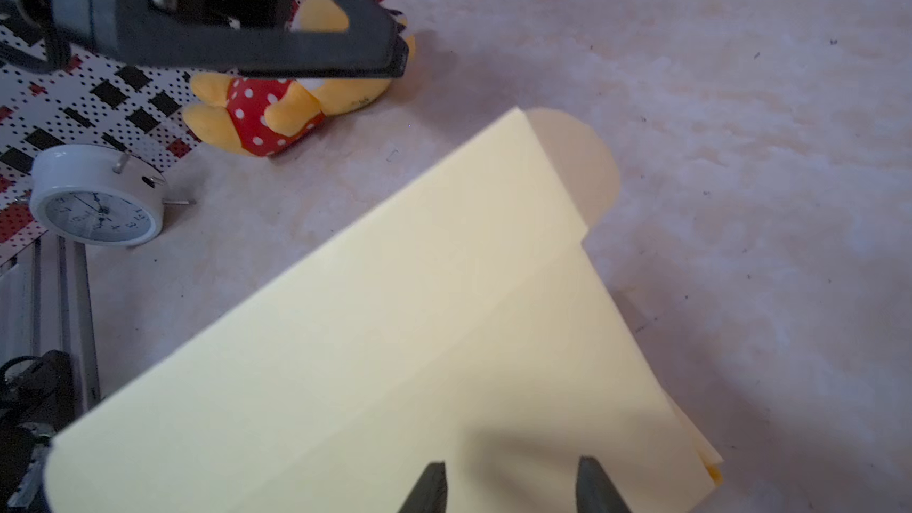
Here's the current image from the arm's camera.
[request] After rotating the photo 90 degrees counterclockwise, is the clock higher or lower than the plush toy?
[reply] lower
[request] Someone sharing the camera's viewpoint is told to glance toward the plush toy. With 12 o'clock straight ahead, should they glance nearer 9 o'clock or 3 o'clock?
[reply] 9 o'clock
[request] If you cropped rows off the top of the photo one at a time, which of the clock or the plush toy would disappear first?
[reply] the plush toy
